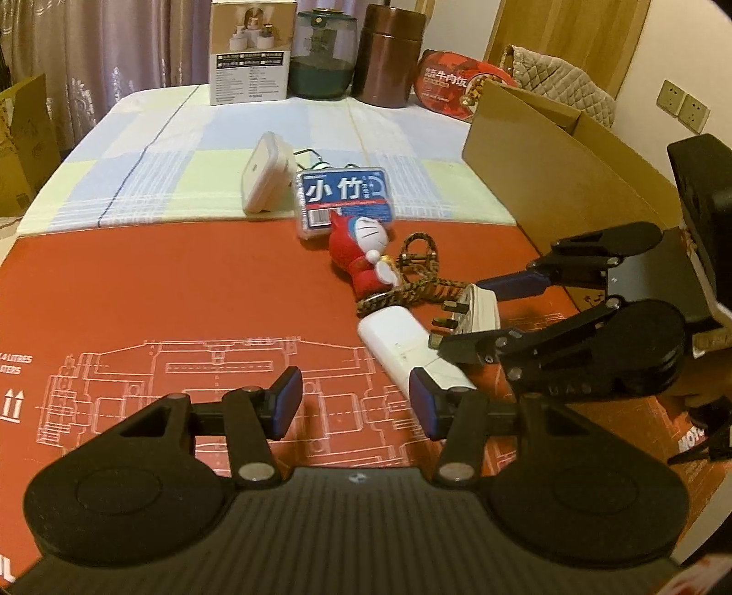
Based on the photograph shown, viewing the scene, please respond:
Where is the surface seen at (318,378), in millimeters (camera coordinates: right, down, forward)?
(-25, 54, 208)

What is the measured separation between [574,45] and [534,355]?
0.89 meters

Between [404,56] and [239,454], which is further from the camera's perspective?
[404,56]

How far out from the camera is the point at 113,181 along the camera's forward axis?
30.4 cm

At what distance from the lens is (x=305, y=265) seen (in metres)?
0.27

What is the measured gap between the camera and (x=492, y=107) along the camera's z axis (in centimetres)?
36.8

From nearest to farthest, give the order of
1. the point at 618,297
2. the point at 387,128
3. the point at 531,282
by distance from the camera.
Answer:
1. the point at 618,297
2. the point at 531,282
3. the point at 387,128

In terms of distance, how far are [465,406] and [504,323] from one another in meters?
0.20

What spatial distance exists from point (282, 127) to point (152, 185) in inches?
8.00

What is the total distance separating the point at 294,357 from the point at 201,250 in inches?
5.01

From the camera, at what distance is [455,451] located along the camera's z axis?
68mm

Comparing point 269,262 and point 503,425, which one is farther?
point 269,262

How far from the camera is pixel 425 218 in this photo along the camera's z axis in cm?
34.1

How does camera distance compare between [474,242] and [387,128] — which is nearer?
[474,242]

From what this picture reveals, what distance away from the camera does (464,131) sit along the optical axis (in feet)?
1.79

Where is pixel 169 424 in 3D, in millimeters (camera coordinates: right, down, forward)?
(-48, 34, 73)

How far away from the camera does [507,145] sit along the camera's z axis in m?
0.36

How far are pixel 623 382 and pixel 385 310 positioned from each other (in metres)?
0.16

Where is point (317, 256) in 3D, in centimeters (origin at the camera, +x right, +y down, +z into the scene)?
(-3.4, -2.9, 28.0)

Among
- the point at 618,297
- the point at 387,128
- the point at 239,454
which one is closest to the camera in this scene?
the point at 239,454

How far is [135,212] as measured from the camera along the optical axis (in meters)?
0.28

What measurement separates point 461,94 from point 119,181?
23.02 inches

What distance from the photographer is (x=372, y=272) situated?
234 mm
